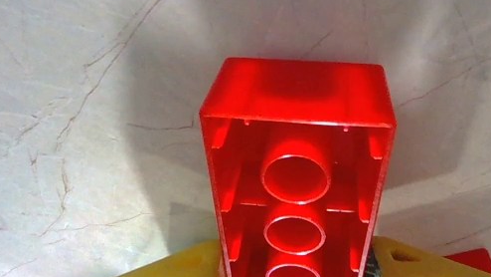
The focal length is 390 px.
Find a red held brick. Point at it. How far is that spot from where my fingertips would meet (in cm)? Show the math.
Where the fingertips would meet: pixel (296, 260), depth ≈ 9.3 cm
Red held brick: pixel (298, 181), depth ≈ 6.9 cm
Forward = object depth − fingertip depth = 6.9 − 9.3 = -2.4 cm
Right of the fingertips ≈ 0.0 cm
Down from the fingertips ≈ -2.3 cm
Distance = √(forward² + right² + down²) = √((-2.4)² + 0.0² + (-2.3)²) = 3.3 cm
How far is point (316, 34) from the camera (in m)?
0.079
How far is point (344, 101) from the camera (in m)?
0.064
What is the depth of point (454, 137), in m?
0.090
